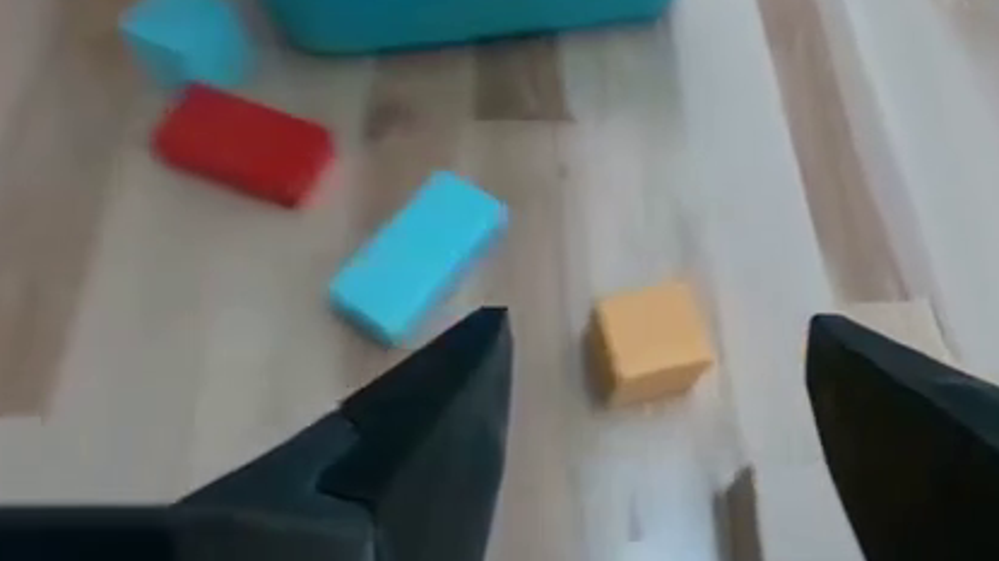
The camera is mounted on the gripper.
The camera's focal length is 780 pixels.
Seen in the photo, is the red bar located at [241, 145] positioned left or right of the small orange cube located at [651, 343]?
left
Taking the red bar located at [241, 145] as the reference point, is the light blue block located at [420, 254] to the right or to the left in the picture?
right
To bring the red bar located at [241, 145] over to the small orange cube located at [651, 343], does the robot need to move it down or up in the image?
down
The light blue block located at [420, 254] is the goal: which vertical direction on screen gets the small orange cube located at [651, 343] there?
up
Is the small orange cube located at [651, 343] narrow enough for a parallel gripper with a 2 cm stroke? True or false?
false
